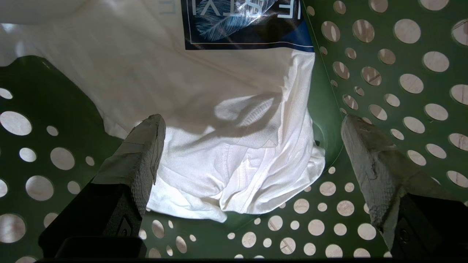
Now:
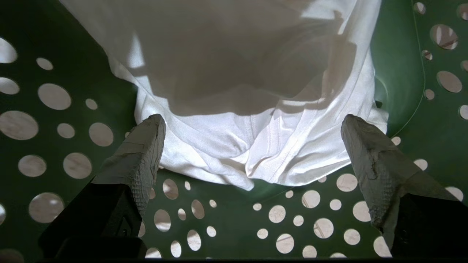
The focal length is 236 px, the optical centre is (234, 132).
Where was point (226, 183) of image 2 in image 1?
[204, 218]
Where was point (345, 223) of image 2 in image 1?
[303, 239]
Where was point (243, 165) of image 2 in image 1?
[218, 200]
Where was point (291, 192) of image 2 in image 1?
[258, 219]
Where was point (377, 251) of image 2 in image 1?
[328, 258]
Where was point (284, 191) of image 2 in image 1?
[253, 219]
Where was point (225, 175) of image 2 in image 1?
[204, 211]
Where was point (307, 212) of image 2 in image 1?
[273, 234]
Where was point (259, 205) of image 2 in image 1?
[232, 234]
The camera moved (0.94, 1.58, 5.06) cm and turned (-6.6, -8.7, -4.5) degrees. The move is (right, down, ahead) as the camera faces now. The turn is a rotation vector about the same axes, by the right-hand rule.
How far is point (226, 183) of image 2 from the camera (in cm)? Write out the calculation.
In image 1: (204, 218)
Lens distortion: small
Without the rotation = (204, 218) rotated by (6.6, 8.7, 4.5) degrees = (235, 187)
Shift in x = 235 − 226 = 9 px, too small to triangulate
Depth ≈ 24.7 cm
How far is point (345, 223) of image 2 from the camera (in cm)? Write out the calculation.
In image 1: (303, 239)
Lens distortion: small
Without the rotation = (303, 239) rotated by (6.6, 8.7, 4.5) degrees = (332, 219)
Shift in x = 332 − 345 = -13 px
Pixels from centre = 332 − 234 = 98 px
Depth = (focal length × move right − pixels from centre × move ahead) / shift = (236 × 0.94 − 98 × 5.06) / (-13) = (221.84 − 495.88) / (-13) = -274.04 / (-13) = 21.1 cm
